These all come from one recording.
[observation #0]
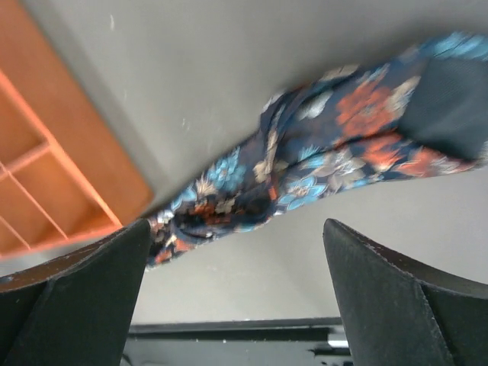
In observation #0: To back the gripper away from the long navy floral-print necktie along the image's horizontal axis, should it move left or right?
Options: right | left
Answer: left
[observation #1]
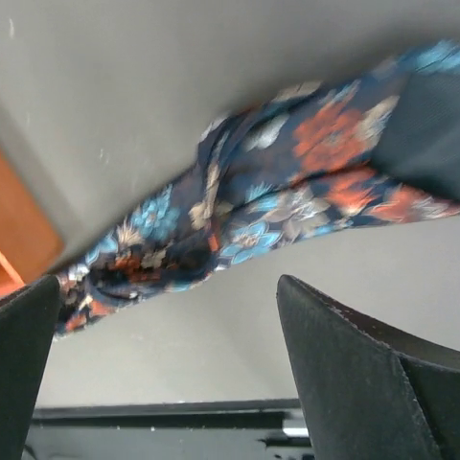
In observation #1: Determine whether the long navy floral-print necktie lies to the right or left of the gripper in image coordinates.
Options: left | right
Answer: right
